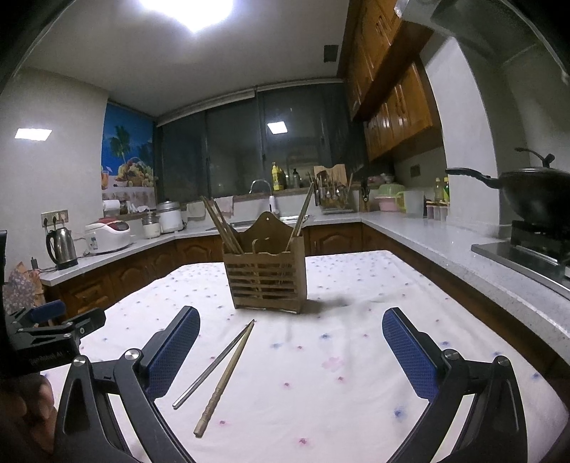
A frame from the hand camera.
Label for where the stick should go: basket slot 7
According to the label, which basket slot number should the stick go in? The stick should go in basket slot 7.
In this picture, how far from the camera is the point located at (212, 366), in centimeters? approximately 23.7 cm
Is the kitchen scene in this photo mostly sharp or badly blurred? Mostly sharp
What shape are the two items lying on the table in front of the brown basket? They are long, thin and straight, like sticks.
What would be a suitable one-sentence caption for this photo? A gripper reaches toward a table with a brown basket and two sticks in a kitchen.
